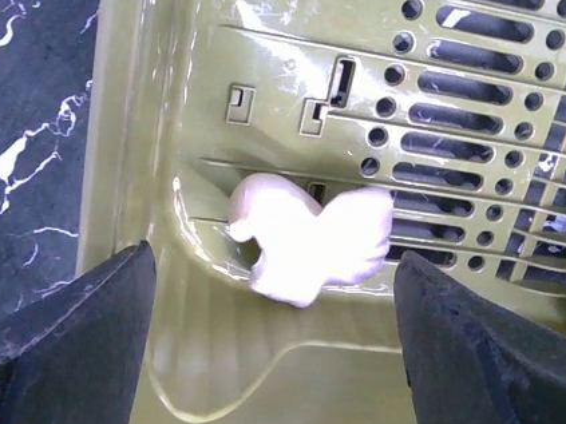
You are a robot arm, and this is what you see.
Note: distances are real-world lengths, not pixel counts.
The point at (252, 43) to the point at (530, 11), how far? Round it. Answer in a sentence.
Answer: From the point at (252, 43) to the point at (530, 11) it is 13 centimetres.
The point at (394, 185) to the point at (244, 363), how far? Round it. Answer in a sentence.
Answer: From the point at (394, 185) to the point at (244, 363) it is 12 centimetres.
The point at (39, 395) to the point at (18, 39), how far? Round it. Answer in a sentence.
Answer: From the point at (39, 395) to the point at (18, 39) it is 23 centimetres.
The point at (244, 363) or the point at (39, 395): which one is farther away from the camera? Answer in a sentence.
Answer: Comparing how far the point at (244, 363) and the point at (39, 395) are from the camera, the farther is the point at (244, 363).
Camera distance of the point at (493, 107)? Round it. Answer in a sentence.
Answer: The camera's distance to the point at (493, 107) comes out to 29 centimetres.
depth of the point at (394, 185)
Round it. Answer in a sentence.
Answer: The camera sees the point at (394, 185) at a depth of 30 centimetres.
